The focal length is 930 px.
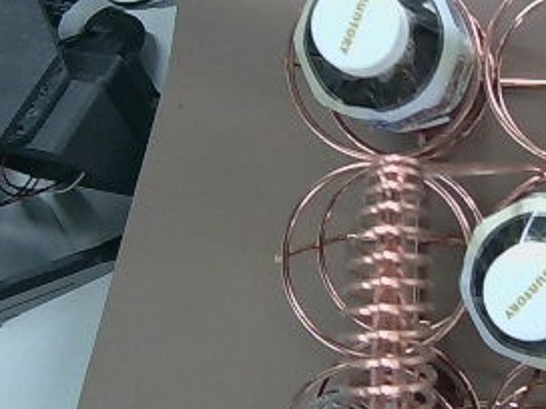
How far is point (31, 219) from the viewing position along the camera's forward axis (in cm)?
67.1

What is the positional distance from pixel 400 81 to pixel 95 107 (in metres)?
0.268

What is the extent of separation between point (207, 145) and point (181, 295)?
0.288 ft

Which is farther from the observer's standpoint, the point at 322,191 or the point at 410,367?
the point at 322,191

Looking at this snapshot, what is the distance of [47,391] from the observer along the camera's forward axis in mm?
693

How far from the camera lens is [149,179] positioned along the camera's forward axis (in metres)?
0.558

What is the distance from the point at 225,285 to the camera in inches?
21.52

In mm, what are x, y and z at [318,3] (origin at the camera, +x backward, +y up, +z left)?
(-311, 68, -15)

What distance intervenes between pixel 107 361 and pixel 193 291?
67 millimetres

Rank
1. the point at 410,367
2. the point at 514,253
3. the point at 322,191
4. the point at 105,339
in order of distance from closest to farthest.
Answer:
the point at 514,253
the point at 410,367
the point at 322,191
the point at 105,339

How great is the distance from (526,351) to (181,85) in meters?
0.296

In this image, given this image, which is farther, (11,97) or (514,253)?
(11,97)

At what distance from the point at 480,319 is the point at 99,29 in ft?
1.294

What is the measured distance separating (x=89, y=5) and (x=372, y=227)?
349 millimetres

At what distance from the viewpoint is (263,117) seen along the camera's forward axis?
536mm

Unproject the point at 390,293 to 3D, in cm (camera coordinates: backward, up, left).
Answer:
(-36.7, -3.5, -4.6)

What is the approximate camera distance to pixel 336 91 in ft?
1.106

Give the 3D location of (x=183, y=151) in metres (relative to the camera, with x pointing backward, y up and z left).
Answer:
(-0.551, 0.031, 0.050)

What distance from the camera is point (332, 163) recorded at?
52.6 cm

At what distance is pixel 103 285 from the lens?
26.58 inches

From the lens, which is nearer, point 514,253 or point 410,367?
point 514,253

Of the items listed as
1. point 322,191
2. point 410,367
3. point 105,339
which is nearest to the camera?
point 410,367

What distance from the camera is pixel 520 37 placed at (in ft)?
1.611
